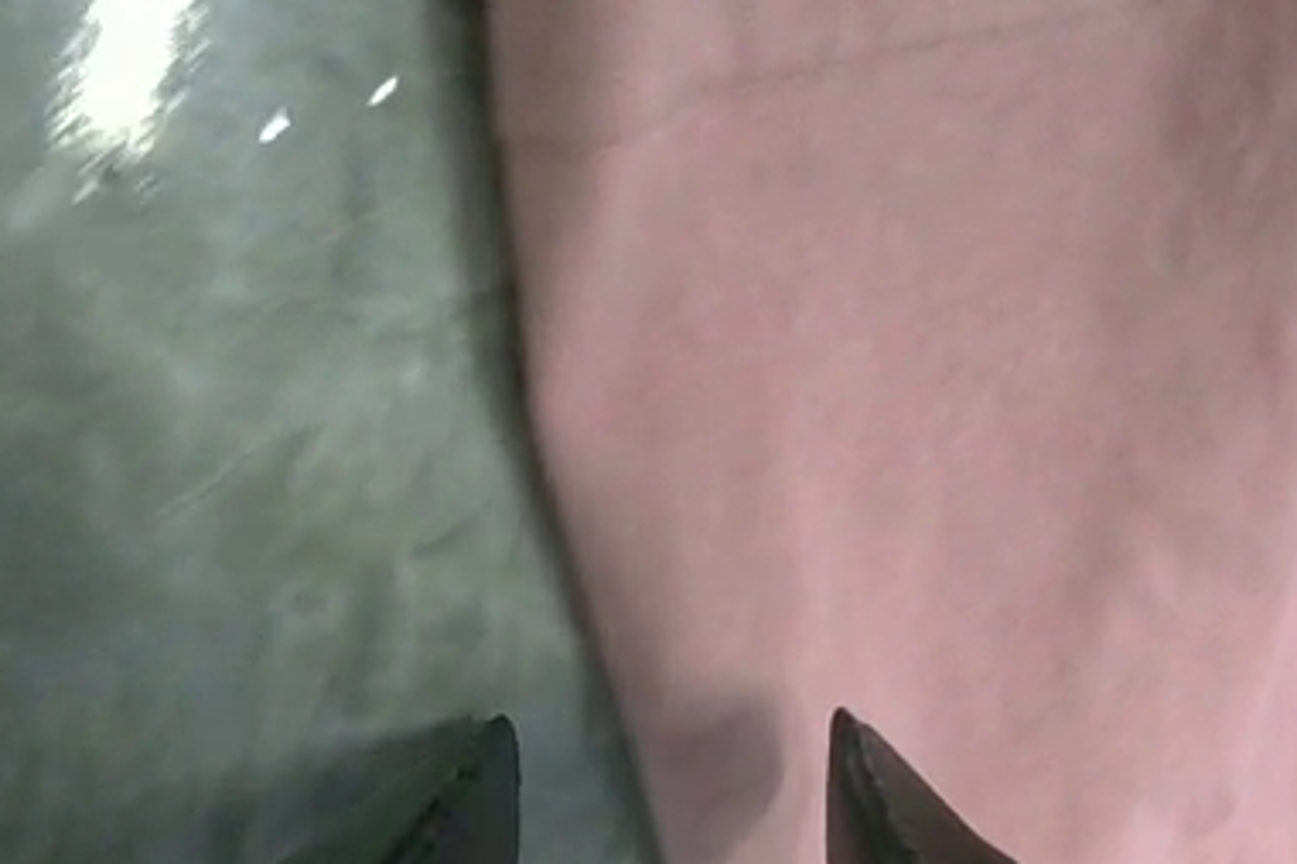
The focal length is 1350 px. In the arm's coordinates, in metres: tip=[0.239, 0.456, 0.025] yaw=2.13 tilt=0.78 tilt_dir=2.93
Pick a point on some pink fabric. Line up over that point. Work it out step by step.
Pink fabric: at (1131, 233)
Where the gripper would land: (612, 713)
Error right in the image ≈ 0.075 m
Error up in the image ≈ 0.052 m
Image right, in the arm's axes = (cos(yaw), sin(yaw)) = (cos(2.13), sin(2.13)) = (-0.531, 0.848)
Image up, in the arm's axes = (-sin(yaw), cos(yaw)) = (-0.848, -0.531)
Move = error right * image right + error up * image up = 0.075 * (-0.531, 0.848) + 0.052 * (-0.848, -0.531) = (-0.084, 0.036) m
New position = tip + move = (0.239, 0.456) + (-0.084, 0.036) = (0.155, 0.492) m
Distance to move = sqrt((-0.084)^2 + 0.036^2) = 0.091 m
Lined up before the move (within 0.02 m)? 0.091 >= 0.02, so no
